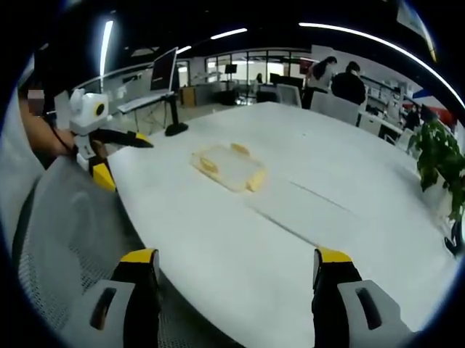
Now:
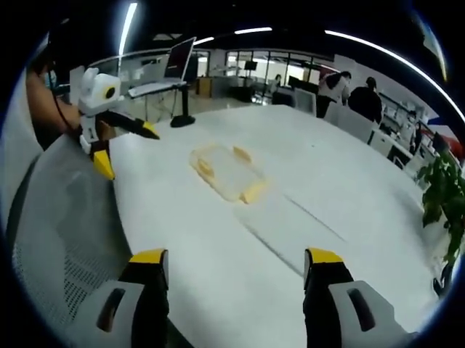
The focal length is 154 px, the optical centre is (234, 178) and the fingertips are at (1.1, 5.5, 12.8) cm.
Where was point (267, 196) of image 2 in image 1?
[270, 183]
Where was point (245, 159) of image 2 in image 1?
[244, 153]
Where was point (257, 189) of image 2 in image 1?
[260, 178]
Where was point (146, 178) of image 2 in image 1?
[150, 184]
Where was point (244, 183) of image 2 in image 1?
[247, 174]
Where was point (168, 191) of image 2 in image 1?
[175, 191]
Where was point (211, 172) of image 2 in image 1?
[214, 169]
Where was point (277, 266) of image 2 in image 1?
[292, 241]
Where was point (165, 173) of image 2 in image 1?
[169, 176]
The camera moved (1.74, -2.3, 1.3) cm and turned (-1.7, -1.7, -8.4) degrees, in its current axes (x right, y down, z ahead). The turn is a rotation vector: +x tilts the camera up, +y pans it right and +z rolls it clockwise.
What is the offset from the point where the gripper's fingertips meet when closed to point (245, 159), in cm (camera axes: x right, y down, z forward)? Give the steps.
Match in image 1: (244, 153)
Lens distortion: small
With the camera's turn undone = (244, 153) rotated by (1.7, 1.7, 8.4) degrees = (253, 150)
Disparity in y = 150 - 159 = -9 px, too small to triangulate
Depth by eye ≈ 34.6 cm
Right of the camera ≈ 2.6 cm
Down from the camera ≈ -4.1 cm
From the fingertips = (right, down, depth) - fingertips = (2.6, -4.1, 34.6) - (1.1, 5.5, 12.8) = (1.5, -9.6, 21.8) cm
Between the fingers? no
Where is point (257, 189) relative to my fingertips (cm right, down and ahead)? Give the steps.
Match in image 1: (260, 178)
Lens distortion: too large to triangulate
Depth by eye ≈ 29.0 cm
Right of the camera = (x - centre x) · depth / focal length = (257 - 234) · 29.0 / 154 = 4.3 cm
Down from the camera = (y - centre y) · depth / focal length = (189 - 178) · 29.0 / 154 = 2.1 cm
From the fingertips = (right, down, depth) - fingertips = (4.3, 2.1, 29.0) - (1.1, 5.5, 12.8) = (3.2, -3.4, 16.2) cm
Between the fingers? no
